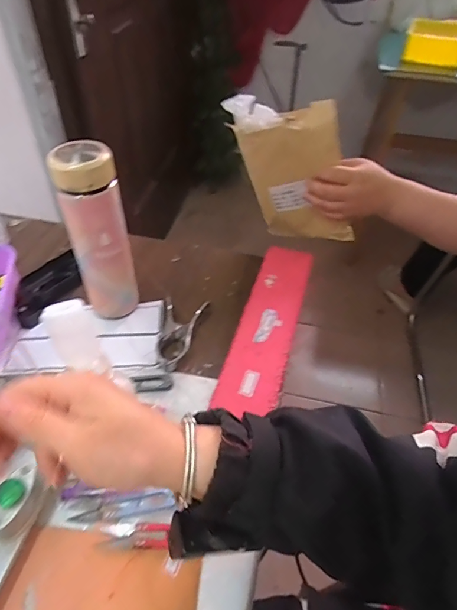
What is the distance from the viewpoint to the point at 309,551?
0.873 feet

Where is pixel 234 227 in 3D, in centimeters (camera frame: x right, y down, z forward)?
(2.6, -36.4, 191.3)

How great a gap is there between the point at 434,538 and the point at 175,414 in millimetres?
278

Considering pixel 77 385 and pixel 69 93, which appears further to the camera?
pixel 69 93

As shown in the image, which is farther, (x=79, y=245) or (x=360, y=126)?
(x=360, y=126)

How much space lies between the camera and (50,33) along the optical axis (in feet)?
2.705

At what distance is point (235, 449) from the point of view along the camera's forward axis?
0.860 ft

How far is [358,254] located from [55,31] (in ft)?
3.916

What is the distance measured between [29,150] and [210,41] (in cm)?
106.5

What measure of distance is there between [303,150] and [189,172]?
140.7cm

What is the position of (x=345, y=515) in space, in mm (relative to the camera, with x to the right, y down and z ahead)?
(74, 134, 259)

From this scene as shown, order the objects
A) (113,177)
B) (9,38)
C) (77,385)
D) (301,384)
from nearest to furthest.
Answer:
(77,385), (113,177), (9,38), (301,384)

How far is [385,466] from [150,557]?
0.222m

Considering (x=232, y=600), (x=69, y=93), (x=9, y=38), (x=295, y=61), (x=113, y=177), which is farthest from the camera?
(x=295, y=61)

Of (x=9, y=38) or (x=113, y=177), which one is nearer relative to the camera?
(x=113, y=177)

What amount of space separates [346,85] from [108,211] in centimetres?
152.8

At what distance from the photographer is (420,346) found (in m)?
1.377

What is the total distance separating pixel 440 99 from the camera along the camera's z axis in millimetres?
1213

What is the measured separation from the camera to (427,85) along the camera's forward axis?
1.151m

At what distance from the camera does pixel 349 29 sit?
4.593 feet

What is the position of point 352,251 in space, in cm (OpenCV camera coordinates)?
(48.2, -20.7, 157.9)

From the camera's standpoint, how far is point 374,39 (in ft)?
4.474

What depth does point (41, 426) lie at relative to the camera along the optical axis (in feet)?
0.801
